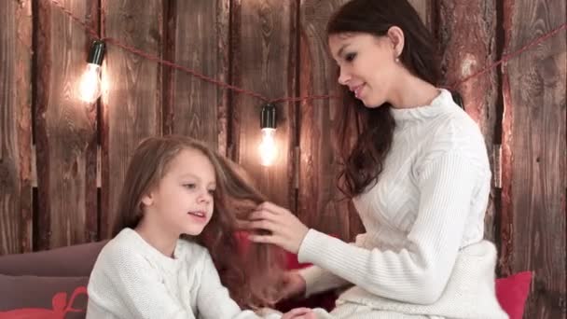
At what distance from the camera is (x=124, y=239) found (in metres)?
1.85

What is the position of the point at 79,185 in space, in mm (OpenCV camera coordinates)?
(-788, 99, 2719)

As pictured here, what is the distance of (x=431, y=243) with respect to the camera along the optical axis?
176 centimetres

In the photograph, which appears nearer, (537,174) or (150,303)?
(150,303)

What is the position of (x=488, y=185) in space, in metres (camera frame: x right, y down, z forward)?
(0.55, 0.07, 1.91)

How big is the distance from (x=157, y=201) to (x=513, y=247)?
1484 mm

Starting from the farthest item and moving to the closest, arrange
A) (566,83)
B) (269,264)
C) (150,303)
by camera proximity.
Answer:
(566,83), (269,264), (150,303)

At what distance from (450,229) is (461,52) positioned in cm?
116

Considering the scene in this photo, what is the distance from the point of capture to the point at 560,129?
2.68 metres

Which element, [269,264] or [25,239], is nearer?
[269,264]

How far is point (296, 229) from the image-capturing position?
6.34ft

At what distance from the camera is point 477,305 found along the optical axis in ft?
5.93

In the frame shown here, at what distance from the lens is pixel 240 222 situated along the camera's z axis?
2033 mm

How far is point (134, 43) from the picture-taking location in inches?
109

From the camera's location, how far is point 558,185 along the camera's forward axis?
8.80ft

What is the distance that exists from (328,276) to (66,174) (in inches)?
44.6

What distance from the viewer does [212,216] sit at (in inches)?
81.1

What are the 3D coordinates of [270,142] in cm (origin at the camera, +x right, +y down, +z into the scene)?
(-5, -7, 281)

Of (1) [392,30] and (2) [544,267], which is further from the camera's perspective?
(2) [544,267]

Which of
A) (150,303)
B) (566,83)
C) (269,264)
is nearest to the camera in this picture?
(150,303)

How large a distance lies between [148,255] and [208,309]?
9.6 inches

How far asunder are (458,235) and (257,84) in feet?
4.33

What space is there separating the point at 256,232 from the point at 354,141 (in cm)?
54
